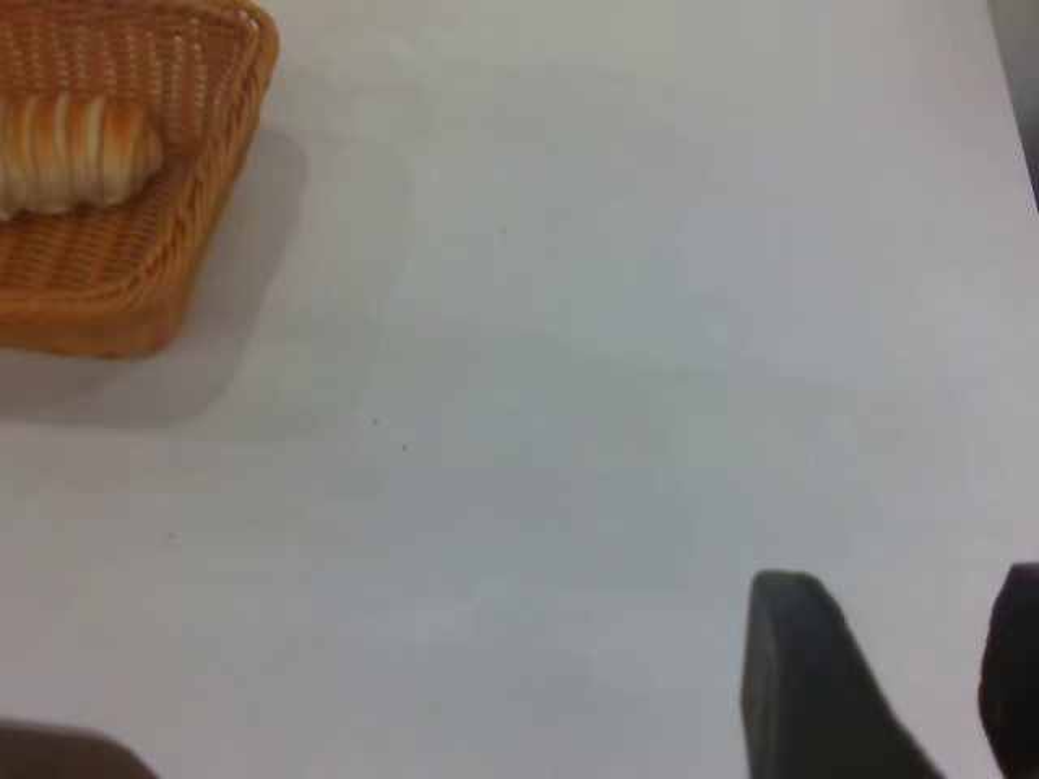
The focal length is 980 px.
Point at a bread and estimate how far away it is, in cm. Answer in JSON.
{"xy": [73, 151], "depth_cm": 49.1}
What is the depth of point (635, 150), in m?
0.581
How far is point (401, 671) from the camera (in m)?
0.415
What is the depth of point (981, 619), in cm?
44.5
